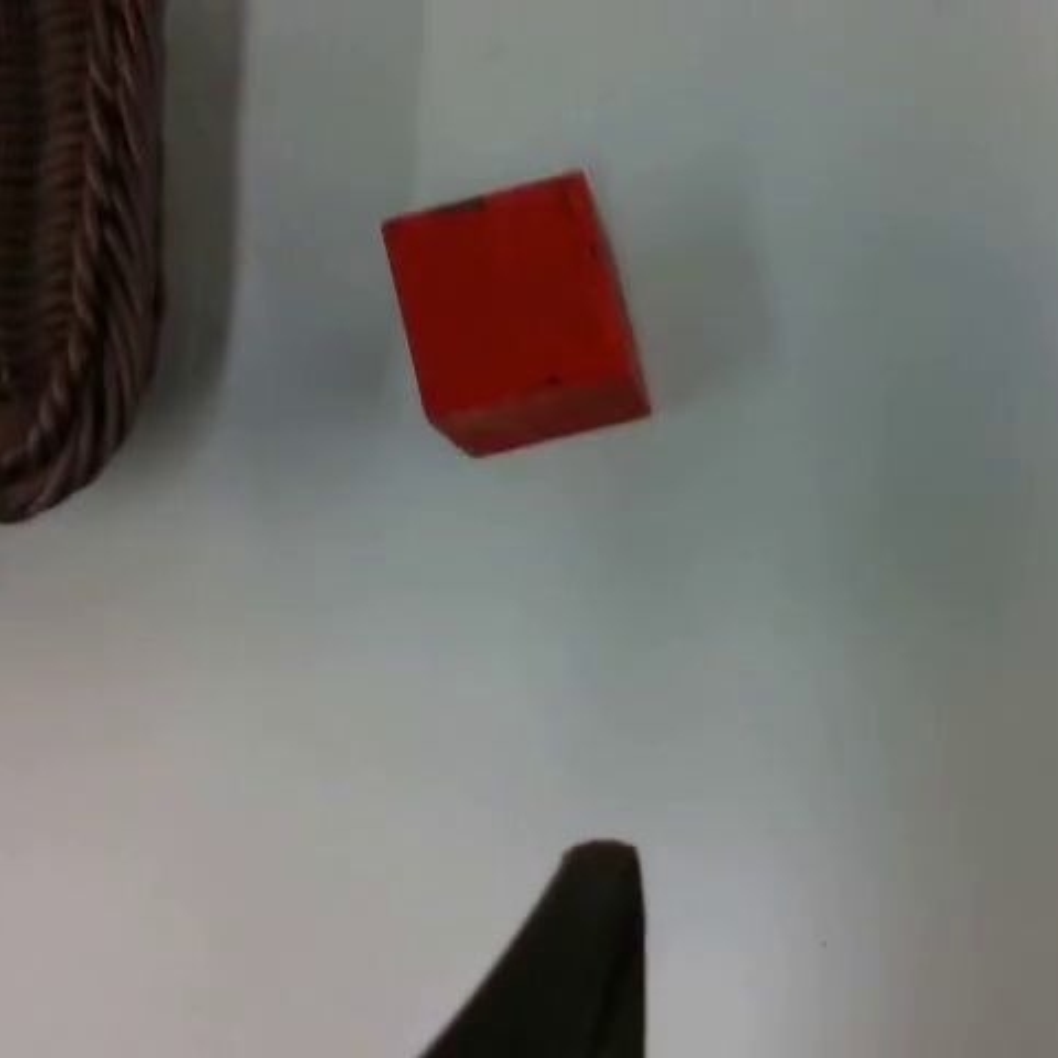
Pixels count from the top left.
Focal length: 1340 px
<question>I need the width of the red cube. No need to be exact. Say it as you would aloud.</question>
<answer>five centimetres</answer>
